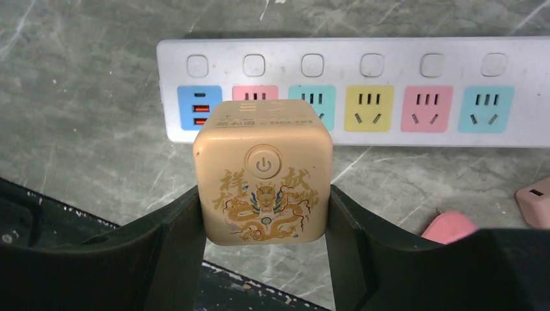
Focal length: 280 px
[request] If the picture were reflected across its vertical centre line, is the plug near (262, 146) then to the right or left of the white power strip?
[reply] Right.
[request] If the white power strip tows the plug behind it, which way is the pair heading in the image, right or left?
[reply] Right.
[request] Trimming the image upward from its lower edge, which of the plug or the white power strip is the first to be trimmed off?
[reply] The plug.
[request] If the robot must leave behind whichever item appears nearer the top of the photo, which of the white power strip or the plug does it take?
[reply] The plug.
